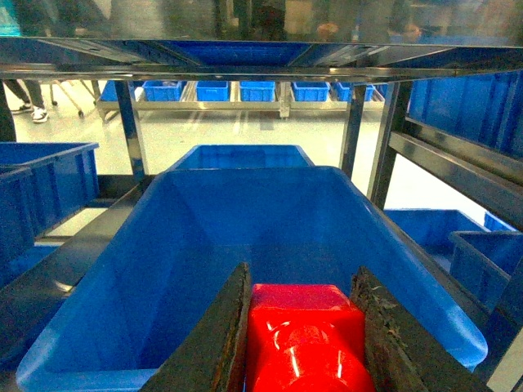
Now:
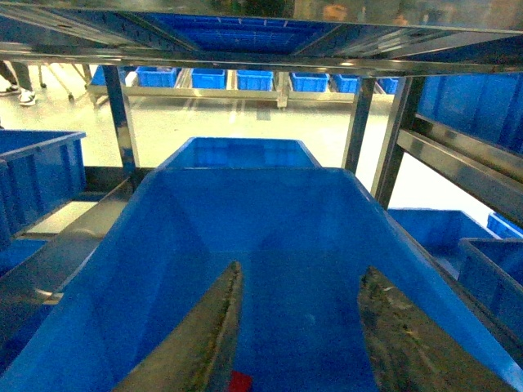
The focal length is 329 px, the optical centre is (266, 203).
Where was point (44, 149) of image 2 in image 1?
[62, 158]
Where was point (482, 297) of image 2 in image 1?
[472, 287]
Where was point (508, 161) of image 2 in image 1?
[486, 156]
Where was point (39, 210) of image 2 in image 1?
[57, 214]
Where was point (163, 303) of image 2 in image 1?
[173, 289]
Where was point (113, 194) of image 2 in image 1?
[124, 199]
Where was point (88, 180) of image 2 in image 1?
[101, 187]
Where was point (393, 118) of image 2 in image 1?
[384, 122]
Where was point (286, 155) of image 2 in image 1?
[285, 160]
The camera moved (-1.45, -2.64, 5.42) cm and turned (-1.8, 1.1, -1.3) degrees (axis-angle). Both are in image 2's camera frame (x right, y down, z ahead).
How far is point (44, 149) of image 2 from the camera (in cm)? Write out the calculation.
Same point in image 1: (62, 158)
Lens distortion: small
Without the rotation = (62, 158) rotated by (1.8, -1.1, 1.3) degrees = (53, 142)
Disparity in x = 53 - 44 = 9 px, too small to triangulate
Depth by eye ≈ 77.0 cm
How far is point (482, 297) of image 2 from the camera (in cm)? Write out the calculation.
Same point in image 1: (472, 287)
Lens distortion: small
Without the rotation = (472, 287) rotated by (1.8, -1.1, 1.3) degrees = (460, 280)
Disparity in x = 460 - 482 = -22 px
Pixels from centre = 460 - 266 = 194 px
Depth = (focal length * move right - pixels from centre * move ahead) / disparity = (329 * (-1.45) - 194 * 5.42) / (-22) = (-477.05 - 1051.48) / (-22) = -1528.53 / (-22) = 69.5 cm
